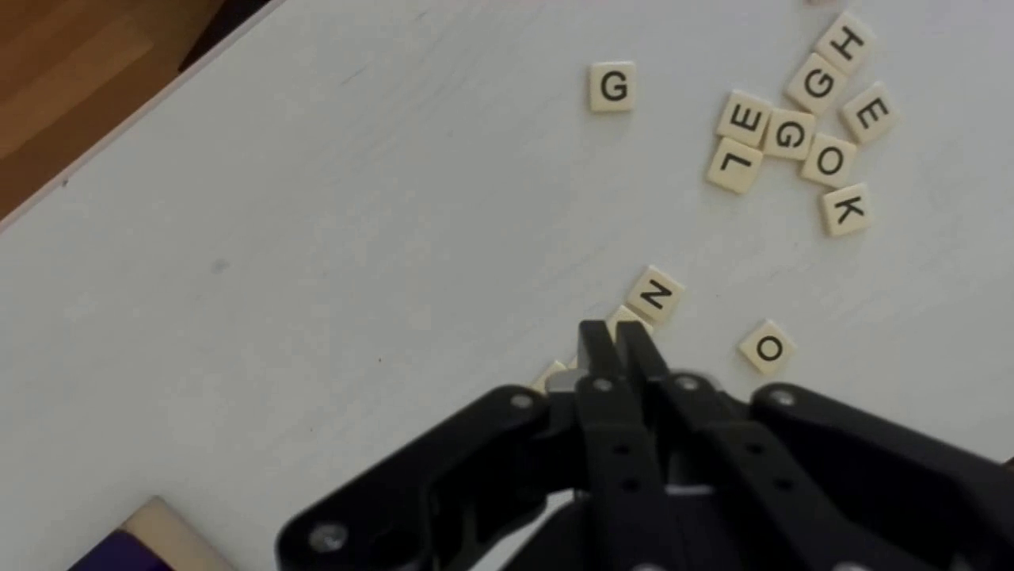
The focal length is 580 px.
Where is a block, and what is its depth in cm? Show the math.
Position in the image: (733, 169)
Edges: (726, 189), (743, 144)
Size in the image = √((743 - 726)² + (189 - 144)²) = 48 px
Real size ≈ 1.9 cm
Depth = focal length · real size / size in the image = 580 · 1.9 / 48 = 23.0 cm
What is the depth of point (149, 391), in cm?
25.9
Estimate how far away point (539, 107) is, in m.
0.24
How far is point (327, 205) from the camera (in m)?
0.24
